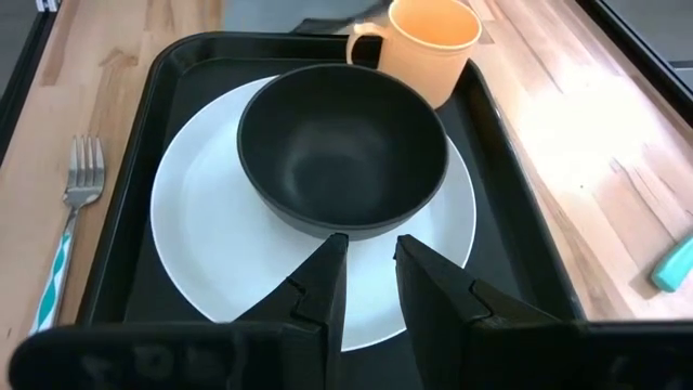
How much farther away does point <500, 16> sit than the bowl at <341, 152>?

7.4 inches

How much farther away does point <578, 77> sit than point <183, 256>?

7.3 inches

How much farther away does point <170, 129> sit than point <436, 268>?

10.0 inches

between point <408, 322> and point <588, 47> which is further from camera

Point <588, 47>

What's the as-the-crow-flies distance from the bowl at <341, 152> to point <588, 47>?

16.3 inches

